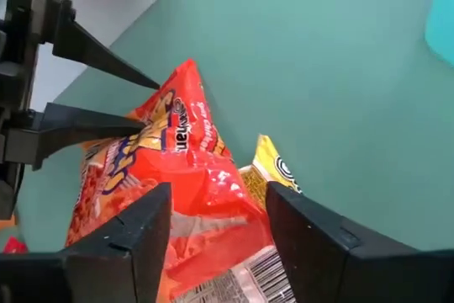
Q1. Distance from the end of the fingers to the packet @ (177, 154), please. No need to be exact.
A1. 5 centimetres

